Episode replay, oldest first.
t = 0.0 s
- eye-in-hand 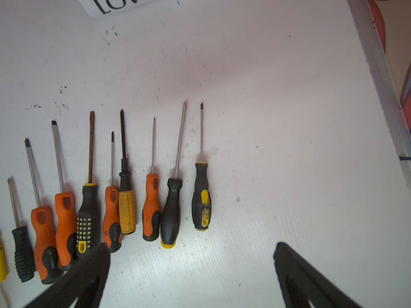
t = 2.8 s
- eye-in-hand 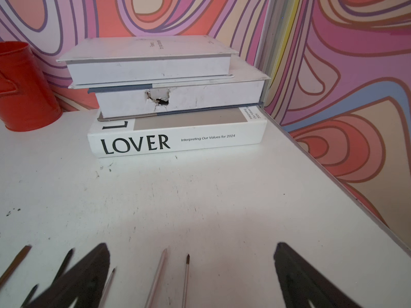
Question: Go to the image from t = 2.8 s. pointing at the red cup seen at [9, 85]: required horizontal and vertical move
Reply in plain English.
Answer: 30.0 centimeters left and 5.7 centimeters up, then it's aligned.

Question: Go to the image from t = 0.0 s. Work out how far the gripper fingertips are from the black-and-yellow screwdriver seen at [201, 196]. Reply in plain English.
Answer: 12.7 centimeters away.

